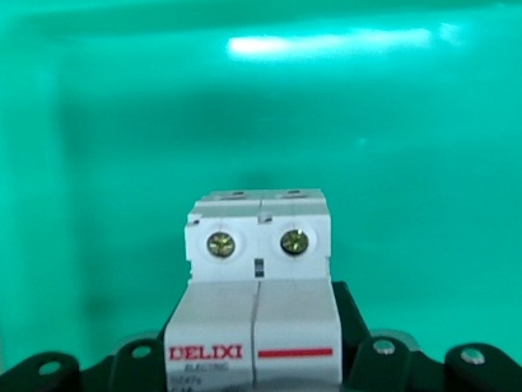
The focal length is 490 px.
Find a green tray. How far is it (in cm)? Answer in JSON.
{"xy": [489, 102], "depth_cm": 22.8}
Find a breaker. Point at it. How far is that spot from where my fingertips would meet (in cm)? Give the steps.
Where the fingertips would meet: at (268, 306), depth ~ 16.4 cm
Breaker: at (253, 327), depth ~ 10.5 cm
Forward = object depth - fingertip depth = 10.5 - 16.4 = -5.9 cm
Right of the fingertips ~ 0.1 cm
Down from the fingertips ~ -1.7 cm
Straight-line distance = sqrt(forward**2 + right**2 + down**2) = sqrt((-5.9)**2 + 0.1**2 + (-1.7)**2) = 6.1 cm
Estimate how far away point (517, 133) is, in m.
0.229
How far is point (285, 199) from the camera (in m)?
0.146
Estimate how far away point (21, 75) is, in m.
0.214
